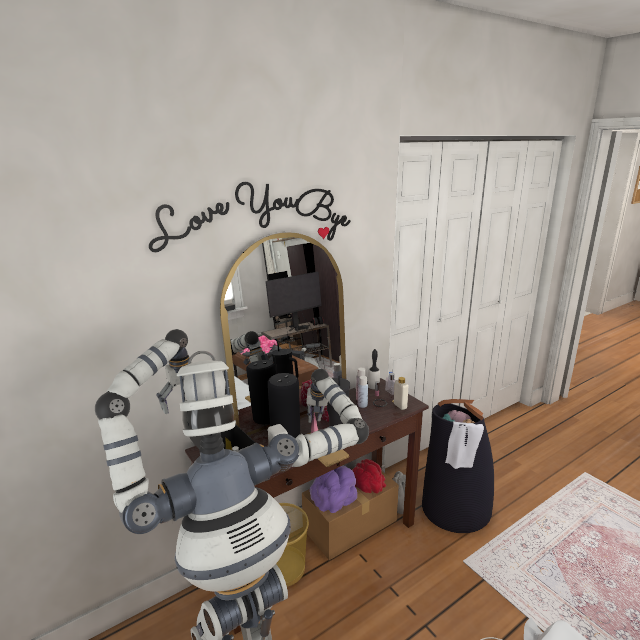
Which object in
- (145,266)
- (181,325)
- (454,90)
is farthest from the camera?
(454,90)

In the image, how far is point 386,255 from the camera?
90.76 inches

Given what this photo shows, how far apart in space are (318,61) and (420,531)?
7.615 ft

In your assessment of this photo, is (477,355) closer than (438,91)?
No

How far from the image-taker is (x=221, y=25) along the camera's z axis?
1.566 m

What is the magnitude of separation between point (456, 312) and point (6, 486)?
95.36 inches

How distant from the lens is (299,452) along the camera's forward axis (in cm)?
146.4

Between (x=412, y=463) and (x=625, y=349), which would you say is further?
(x=625, y=349)

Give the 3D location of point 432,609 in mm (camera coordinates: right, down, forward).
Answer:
(505, 1299, 2069)

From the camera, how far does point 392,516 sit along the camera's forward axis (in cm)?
252.0

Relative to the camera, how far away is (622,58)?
2773 mm

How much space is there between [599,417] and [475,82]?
262.3cm

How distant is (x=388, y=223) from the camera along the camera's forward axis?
7.385 ft

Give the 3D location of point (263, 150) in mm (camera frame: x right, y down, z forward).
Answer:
(-218, -654, 1780)

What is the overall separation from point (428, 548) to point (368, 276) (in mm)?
1434

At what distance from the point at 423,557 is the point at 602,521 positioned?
105.0 cm

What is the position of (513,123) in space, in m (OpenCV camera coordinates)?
(1.073, -1.090, 2.557)

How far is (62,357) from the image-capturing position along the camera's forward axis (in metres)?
1.587

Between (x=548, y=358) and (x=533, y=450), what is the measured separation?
2.623 ft

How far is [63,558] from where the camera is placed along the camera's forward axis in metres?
1.803

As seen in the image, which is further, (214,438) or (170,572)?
(170,572)

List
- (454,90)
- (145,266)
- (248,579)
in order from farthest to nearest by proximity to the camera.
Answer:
(454,90), (145,266), (248,579)

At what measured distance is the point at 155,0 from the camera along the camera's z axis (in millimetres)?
1437
